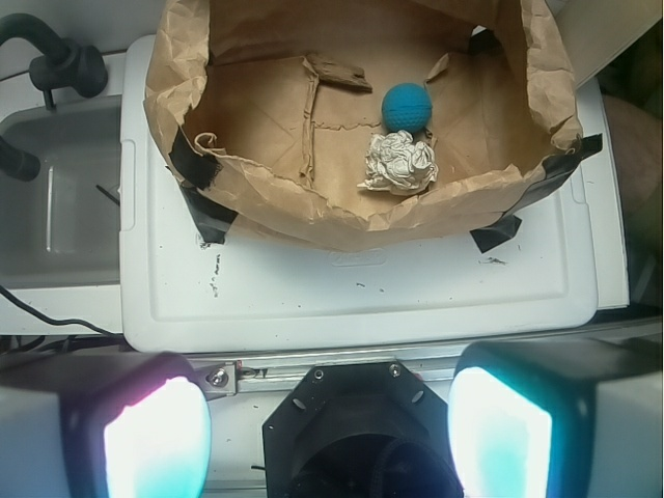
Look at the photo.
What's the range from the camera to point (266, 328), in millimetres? Approx. 286 millimetres
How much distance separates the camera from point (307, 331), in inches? Approx. 11 inches
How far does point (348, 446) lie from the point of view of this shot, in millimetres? Approx. 213 millimetres
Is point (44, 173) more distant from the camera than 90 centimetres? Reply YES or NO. NO
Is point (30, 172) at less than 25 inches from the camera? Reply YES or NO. YES
